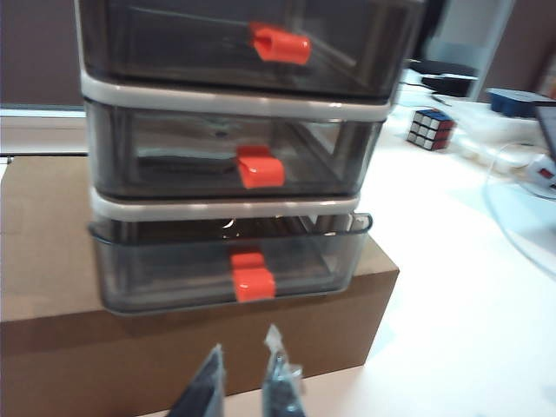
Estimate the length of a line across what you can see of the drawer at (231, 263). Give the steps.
Actual size: about 13.8 cm
Endpoints: (98, 265), (356, 262)
Apparent size = sqrt((356 - 98)^2 + (265 - 262)^2) = 258 px
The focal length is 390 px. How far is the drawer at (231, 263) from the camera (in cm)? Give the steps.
Distance = focal length * actual size / apparent size = 390 * 13.8 / 258 = 20.9 cm
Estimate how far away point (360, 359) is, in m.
0.298
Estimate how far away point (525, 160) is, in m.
0.704
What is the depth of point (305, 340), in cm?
26.7
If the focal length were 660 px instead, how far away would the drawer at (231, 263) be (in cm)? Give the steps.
Distance = focal length * actual size / apparent size = 660 * 13.8 / 258 = 35.3 cm
